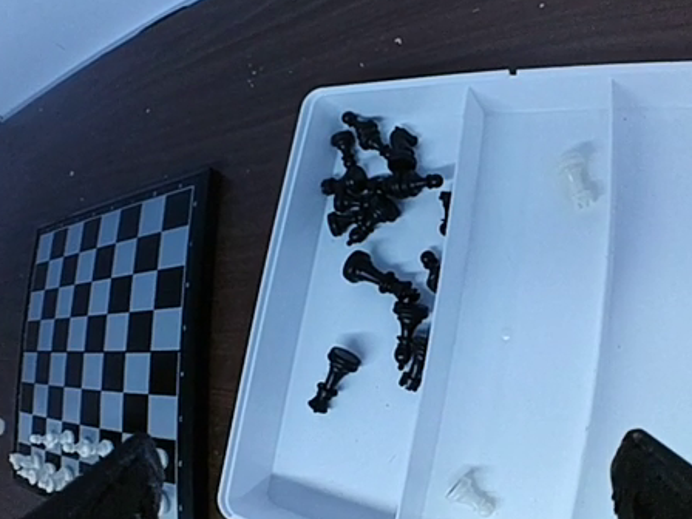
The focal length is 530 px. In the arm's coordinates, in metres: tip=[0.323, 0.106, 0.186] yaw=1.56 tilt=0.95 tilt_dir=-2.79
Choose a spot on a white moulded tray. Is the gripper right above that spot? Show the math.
White moulded tray: at (609, 318)
Going straight down, the gripper lands at: (548, 437)
Offset right in the picture ~ 0.036 m
Offset up in the picture ~ 0.054 m
Picture right, in the arm's axes = (cos(yaw), sin(yaw)) = (cos(1.56), sin(1.56)) = (0.011, 1.000)
Picture up, in the arm's axes = (-sin(yaw), cos(yaw)) = (-1.000, 0.011)
Move = offset right * picture right + offset up * picture up = 0.036 * (0.011, 1.000) + 0.054 * (-1.000, 0.011) = (-0.054, 0.037) m
New position = tip + move = (0.323, 0.106) + (-0.054, 0.037) = (0.269, 0.143) m
Length of the move = sqrt((-0.054)**2 + 0.037**2) = 0.065 m
Lined up (within 0.02 m)? 0.065 >= 0.02, so no
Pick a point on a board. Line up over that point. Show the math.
Board: at (118, 292)
Going straight down, the gripper lands at: (548, 437)
Offset right in the picture ~ -0.324 m
Offset up in the picture ~ 0.109 m
Picture right, in the arm's axes = (cos(yaw), sin(yaw)) = (cos(1.56), sin(1.56)) = (0.011, 1.000)
Picture up, in the arm's axes = (-sin(yaw), cos(yaw)) = (-1.000, 0.011)
Move = offset right * picture right + offset up * picture up = -0.324 * (0.011, 1.000) + 0.109 * (-1.000, 0.011) = (-0.113, -0.323) m
New position = tip + move = (0.323, 0.106) + (-0.113, -0.323) = (0.210, -0.217) m
Length of the move = sqrt((-0.113)**2 + (-0.323)**2) = 0.342 m
Already lined up (within 0.02 m)? 0.342 >= 0.02, so no
